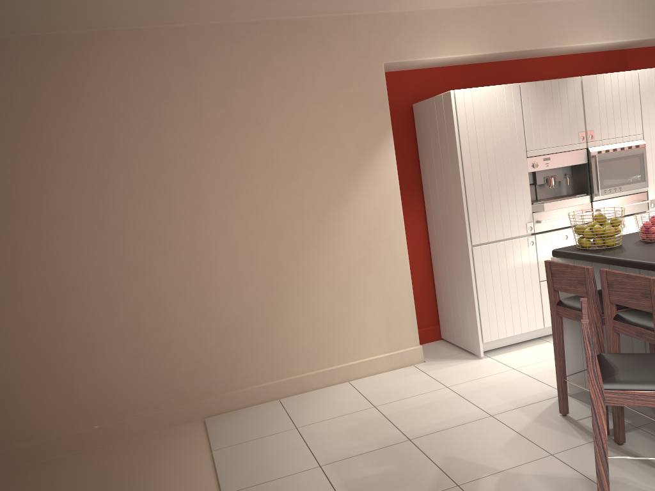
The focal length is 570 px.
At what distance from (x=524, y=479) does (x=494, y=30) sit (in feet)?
12.2

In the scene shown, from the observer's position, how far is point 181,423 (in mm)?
4419

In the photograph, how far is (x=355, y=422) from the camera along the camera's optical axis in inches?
157

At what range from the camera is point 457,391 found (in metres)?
4.27

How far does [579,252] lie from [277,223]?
2226 mm

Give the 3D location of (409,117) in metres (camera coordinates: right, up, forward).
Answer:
(0.77, 1.16, 5.28)

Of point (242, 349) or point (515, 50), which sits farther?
point (515, 50)

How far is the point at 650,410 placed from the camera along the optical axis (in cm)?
356

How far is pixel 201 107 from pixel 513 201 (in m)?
2.68

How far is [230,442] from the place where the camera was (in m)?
3.97

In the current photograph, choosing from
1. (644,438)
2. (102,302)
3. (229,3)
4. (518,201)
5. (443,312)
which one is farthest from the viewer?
(443,312)

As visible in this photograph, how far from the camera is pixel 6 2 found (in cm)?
331

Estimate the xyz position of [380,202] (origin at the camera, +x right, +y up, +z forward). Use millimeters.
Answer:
(452, 337, 4799)

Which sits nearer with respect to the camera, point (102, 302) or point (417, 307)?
point (102, 302)

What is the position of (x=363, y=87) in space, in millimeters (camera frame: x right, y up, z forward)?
(298, 1278, 4678)

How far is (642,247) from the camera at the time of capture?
11.5 feet

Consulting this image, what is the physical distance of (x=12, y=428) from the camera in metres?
4.10

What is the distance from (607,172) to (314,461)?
3.60 m

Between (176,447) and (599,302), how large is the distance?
2976 millimetres

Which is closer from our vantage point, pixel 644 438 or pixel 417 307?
pixel 644 438

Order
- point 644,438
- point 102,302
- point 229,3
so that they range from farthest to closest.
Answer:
point 102,302, point 229,3, point 644,438

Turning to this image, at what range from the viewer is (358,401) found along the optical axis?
436 cm

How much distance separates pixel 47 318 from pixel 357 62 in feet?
10.1
